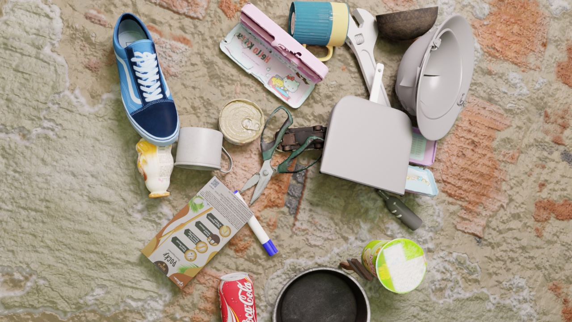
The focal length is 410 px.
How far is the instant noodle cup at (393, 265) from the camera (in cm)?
79.1
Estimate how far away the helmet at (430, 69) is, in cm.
83.1
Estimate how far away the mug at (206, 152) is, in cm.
75.7
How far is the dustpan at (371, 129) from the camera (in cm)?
77.9
